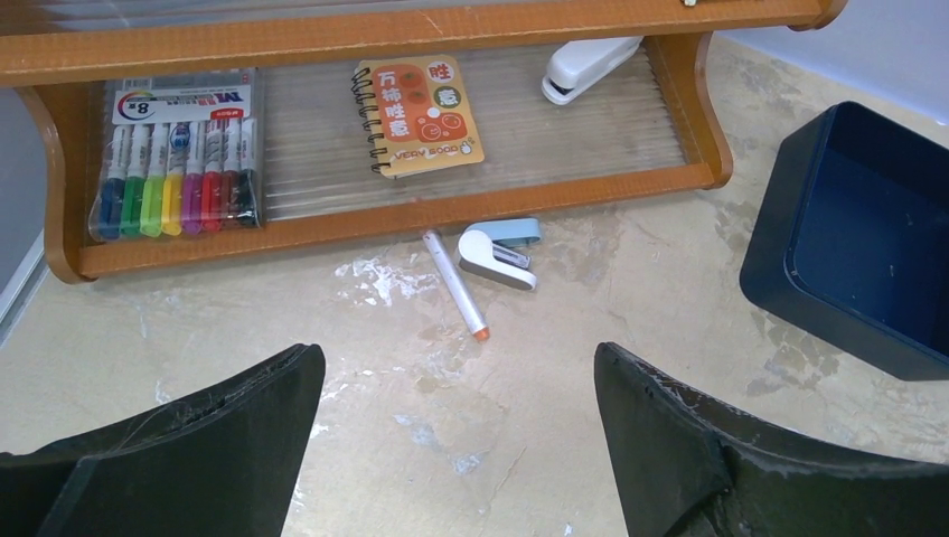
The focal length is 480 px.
How far must the jaws travel forward to reach the level of the pen at pixel (476, 323) in cm? Answer in a sentence. Answer: The forward offset of the pen at pixel (476, 323) from the gripper's fingertips along the tool axis is 13.3 centimetres.
From the TCP, which is closer: the wooden rack at pixel (57, 62) or the small stapler at pixel (584, 60)? Answer in a sentence. Answer: Weighing the wooden rack at pixel (57, 62) against the small stapler at pixel (584, 60), the one closer to the hand is the wooden rack.
what's the side-to-side gap from the fingers to the pen at pixel (476, 323)
[cm] Answer in a sentence. Answer: The TCP must translate sideways to align with the pen at pixel (476, 323), by 0.4 centimetres right.
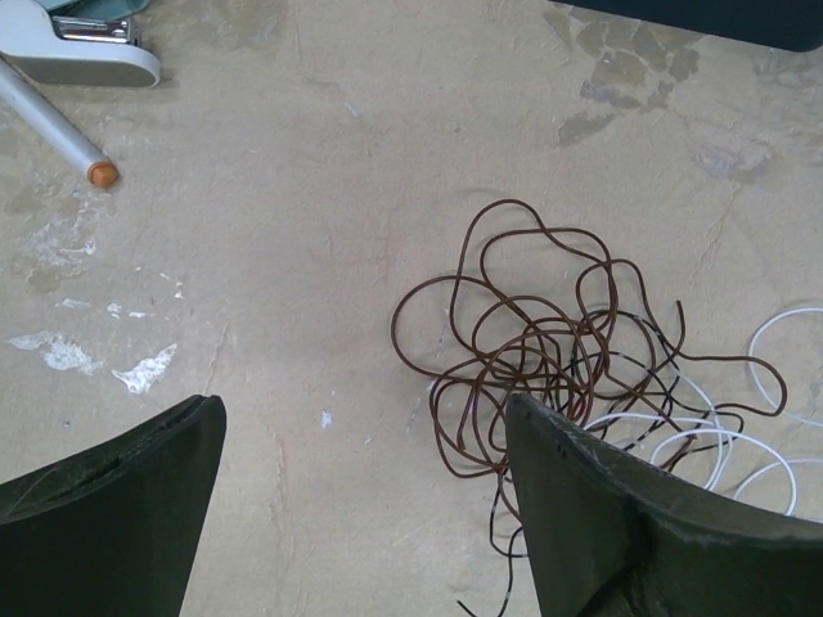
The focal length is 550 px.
How far must the jaws travel forward to reach the level of the stapler at pixel (71, 50) in cm? Answer in a sentence. Answer: The forward offset of the stapler at pixel (71, 50) from the gripper's fingertips along the tool axis is 15.8 centimetres.
what's the side-to-side gap from the fingers to the stapler at pixel (71, 50)
[cm] Answer in a sentence. Answer: The TCP must translate sideways to align with the stapler at pixel (71, 50), by 12.8 centimetres left.
